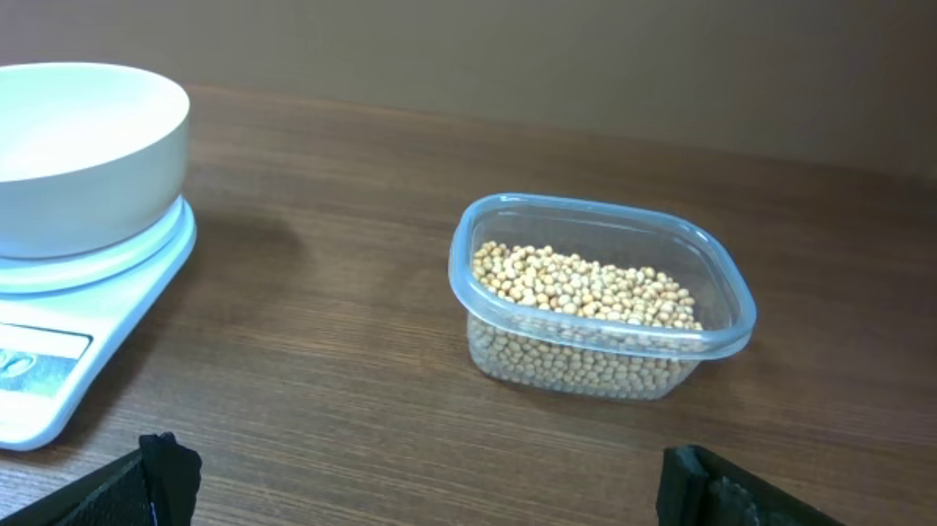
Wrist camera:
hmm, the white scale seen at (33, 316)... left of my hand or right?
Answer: left
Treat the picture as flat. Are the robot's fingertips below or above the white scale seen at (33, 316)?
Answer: below
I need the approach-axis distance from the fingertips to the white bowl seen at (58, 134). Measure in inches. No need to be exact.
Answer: 12
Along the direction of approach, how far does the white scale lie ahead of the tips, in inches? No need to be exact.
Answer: 7
